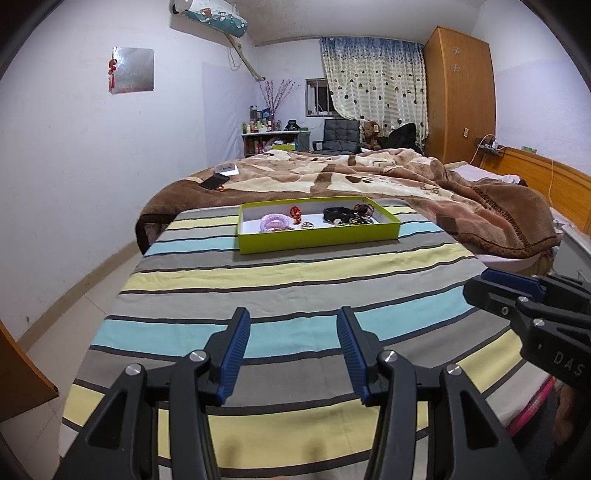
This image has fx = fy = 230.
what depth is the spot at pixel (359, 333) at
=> around 9.4 centimetres
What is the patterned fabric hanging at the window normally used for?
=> It is a curtain, used to block light and give privacy.
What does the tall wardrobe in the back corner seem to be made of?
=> Brown wood
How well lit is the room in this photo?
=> Bright and evenly lit
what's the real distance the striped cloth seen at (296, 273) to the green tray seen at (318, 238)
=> around 8.1 centimetres
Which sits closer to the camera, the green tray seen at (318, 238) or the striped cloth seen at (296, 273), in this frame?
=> the striped cloth
